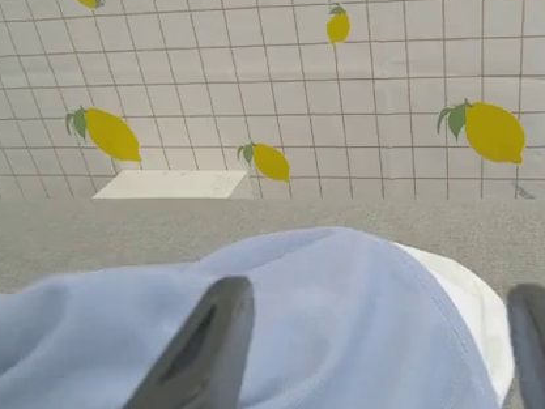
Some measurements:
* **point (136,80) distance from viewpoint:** 1.009 m.
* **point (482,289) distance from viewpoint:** 0.299 m.
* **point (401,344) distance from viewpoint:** 0.219 m.
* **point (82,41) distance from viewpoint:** 1.005 m.
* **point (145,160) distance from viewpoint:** 1.081 m.
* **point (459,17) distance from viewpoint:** 0.812 m.
